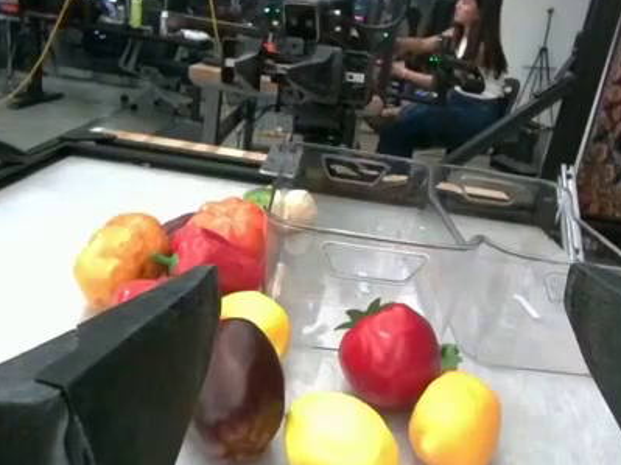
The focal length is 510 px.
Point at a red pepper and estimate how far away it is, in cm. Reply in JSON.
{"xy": [203, 249], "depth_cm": 38.0}
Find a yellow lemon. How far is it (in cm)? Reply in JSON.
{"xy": [455, 428], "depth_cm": 27.5}
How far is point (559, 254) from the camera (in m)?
0.681
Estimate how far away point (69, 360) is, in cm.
6.5
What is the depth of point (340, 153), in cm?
73.5
